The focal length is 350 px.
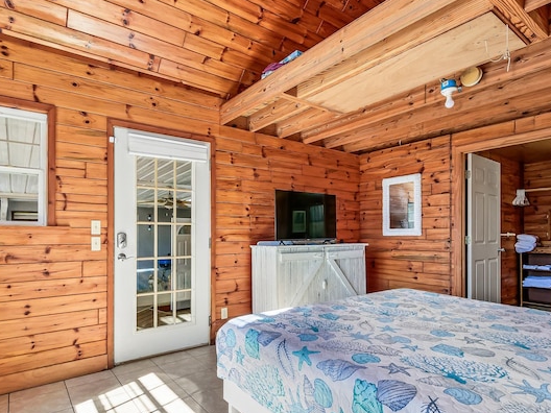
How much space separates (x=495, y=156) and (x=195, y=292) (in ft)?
14.5

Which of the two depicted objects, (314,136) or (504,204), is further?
(504,204)

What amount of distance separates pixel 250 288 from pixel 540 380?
9.22ft

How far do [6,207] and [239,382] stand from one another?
219 centimetres

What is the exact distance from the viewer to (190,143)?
11.1ft

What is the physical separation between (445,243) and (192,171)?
119 inches

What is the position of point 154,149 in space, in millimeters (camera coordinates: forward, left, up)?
(3128, 1108, 518)

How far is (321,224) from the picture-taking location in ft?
14.1

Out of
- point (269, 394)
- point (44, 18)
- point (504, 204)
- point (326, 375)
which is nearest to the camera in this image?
point (326, 375)

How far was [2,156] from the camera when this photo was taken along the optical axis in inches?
97.7

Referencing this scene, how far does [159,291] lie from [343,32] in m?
2.58

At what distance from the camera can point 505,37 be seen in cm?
215

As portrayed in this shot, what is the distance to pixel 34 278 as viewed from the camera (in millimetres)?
2492

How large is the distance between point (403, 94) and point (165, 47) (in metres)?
2.10

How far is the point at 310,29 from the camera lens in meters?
3.16

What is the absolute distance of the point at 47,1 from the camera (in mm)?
2324

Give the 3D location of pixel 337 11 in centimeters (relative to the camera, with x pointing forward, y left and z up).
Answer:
(309, -53, 169)

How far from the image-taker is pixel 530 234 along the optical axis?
18.0 feet

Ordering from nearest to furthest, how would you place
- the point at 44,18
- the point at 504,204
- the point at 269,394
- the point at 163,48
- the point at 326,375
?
the point at 326,375, the point at 269,394, the point at 44,18, the point at 163,48, the point at 504,204

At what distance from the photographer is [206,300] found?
3.40 m

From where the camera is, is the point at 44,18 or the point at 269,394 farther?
the point at 44,18

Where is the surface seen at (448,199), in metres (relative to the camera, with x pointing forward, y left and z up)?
(4.16, -2.01, 0.07)

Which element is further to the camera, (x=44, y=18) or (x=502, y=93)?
(x=502, y=93)
